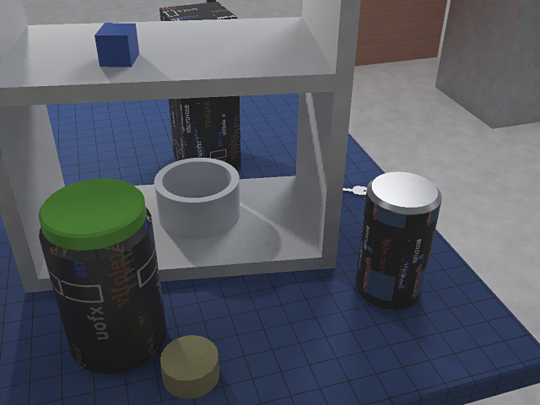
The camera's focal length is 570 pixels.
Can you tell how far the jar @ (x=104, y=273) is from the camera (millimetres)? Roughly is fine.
424 mm
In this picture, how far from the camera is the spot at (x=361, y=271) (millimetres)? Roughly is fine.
553 mm
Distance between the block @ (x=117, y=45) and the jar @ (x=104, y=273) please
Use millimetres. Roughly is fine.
194 mm
